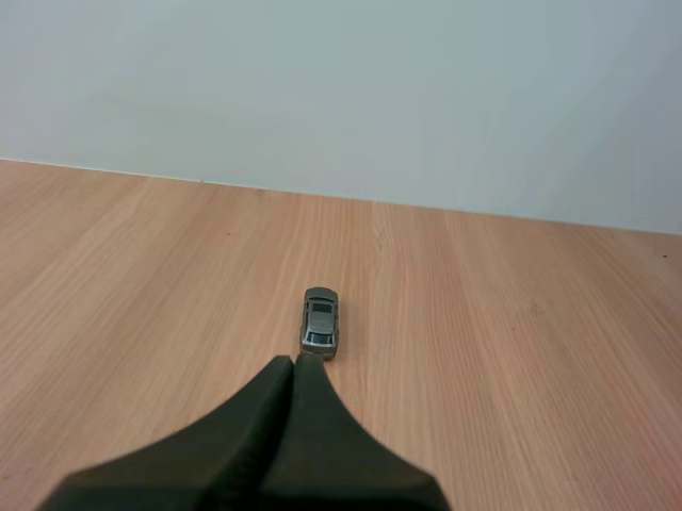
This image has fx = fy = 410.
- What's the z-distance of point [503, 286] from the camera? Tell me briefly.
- Approximately 373mm.
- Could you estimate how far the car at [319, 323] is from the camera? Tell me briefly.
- Roughly 284mm.
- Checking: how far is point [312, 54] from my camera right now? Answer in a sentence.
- Point [312, 54] sits about 397mm away.
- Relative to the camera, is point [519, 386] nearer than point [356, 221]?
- yes
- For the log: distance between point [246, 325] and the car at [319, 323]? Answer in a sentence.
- They're about 59mm apart.
